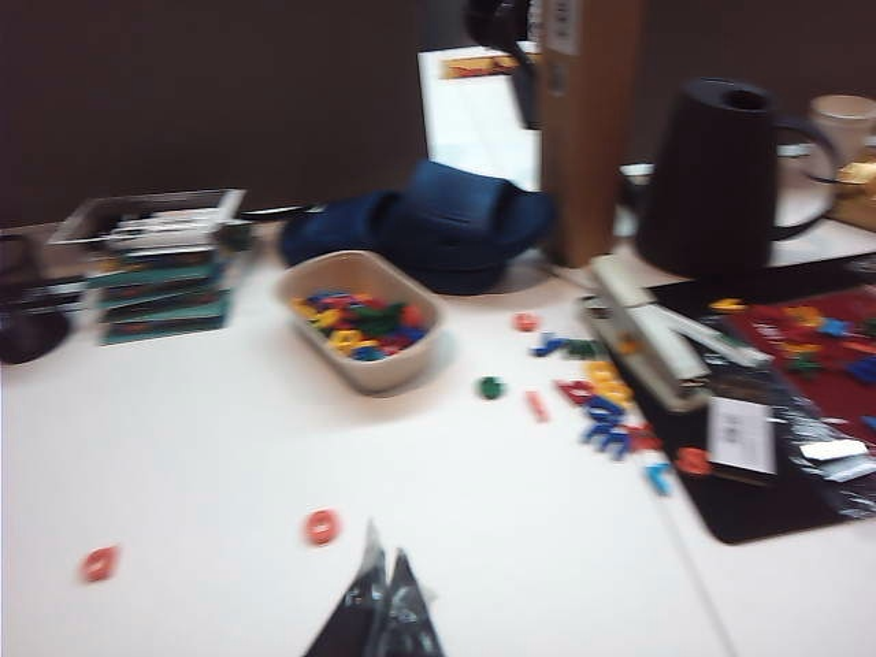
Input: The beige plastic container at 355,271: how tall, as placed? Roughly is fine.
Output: It stands 43 mm high.
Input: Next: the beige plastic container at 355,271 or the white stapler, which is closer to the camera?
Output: Looks like the white stapler.
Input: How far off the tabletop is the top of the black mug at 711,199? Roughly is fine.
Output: Its top is 168 mm up.
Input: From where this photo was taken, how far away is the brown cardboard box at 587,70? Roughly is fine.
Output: Roughly 552 mm from the viewpoint.
